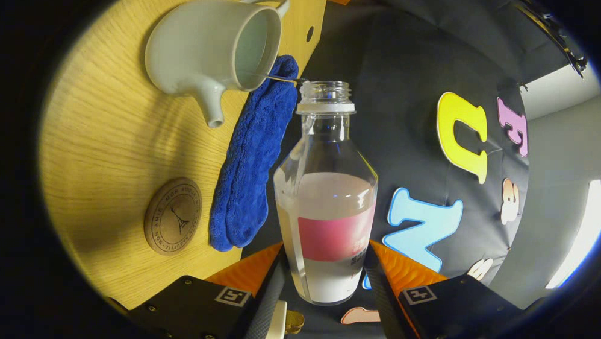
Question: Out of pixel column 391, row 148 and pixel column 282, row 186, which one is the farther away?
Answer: Pixel column 391, row 148

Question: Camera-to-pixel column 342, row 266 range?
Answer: ~0.098 meters

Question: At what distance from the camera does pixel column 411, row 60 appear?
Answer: ~0.523 meters

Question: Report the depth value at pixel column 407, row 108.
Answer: ~0.510 meters

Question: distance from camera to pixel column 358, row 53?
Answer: ~0.536 meters

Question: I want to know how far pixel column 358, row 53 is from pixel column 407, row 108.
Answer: ~0.280 meters

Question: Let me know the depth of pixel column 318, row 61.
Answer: ~0.536 meters

